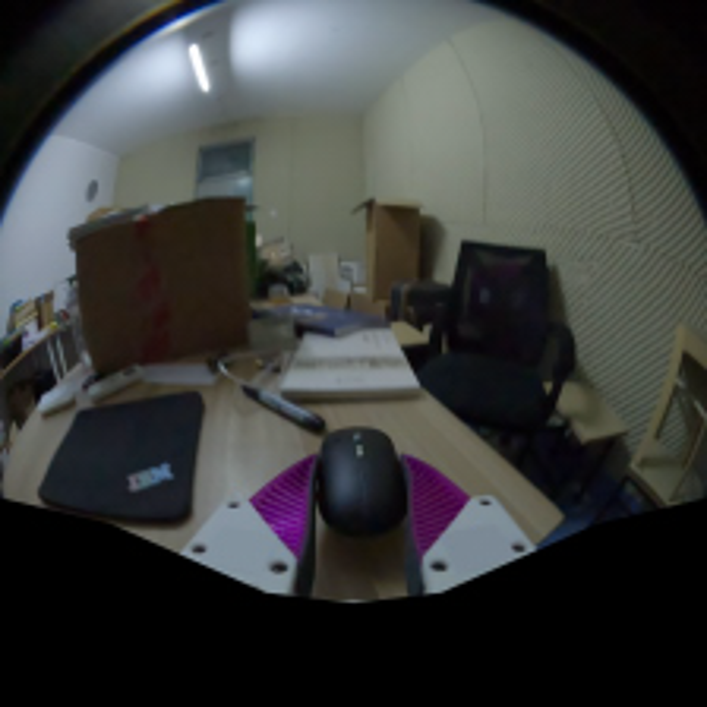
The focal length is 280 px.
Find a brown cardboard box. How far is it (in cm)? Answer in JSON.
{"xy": [392, 225], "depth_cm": 192.0}
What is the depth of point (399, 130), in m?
2.107
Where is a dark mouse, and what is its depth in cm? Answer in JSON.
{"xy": [358, 468], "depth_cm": 13.3}
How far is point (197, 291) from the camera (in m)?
0.463
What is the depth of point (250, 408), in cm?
32.0
